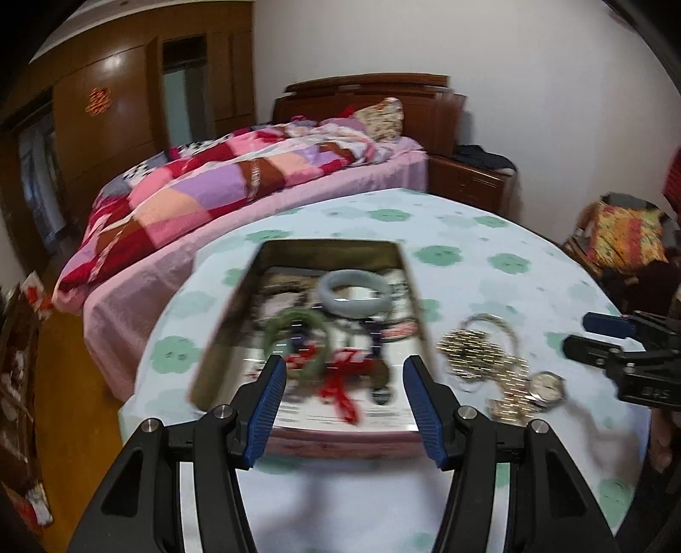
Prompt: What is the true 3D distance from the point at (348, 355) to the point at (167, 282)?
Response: 70 cm or so.

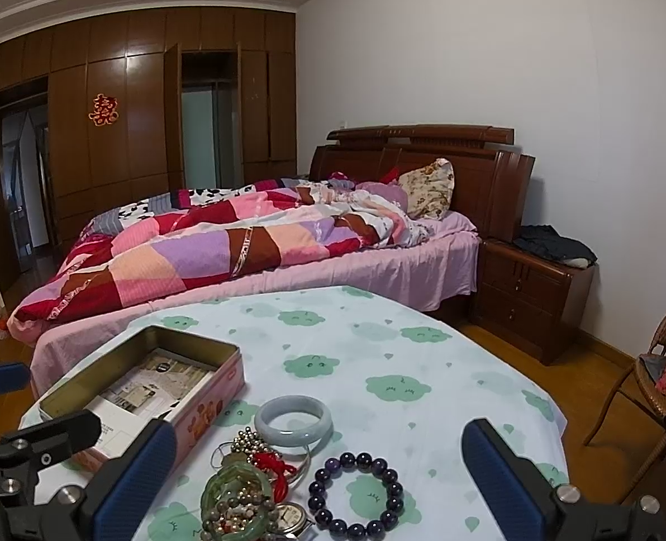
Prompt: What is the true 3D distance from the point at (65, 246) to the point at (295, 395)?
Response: 343 cm or so.

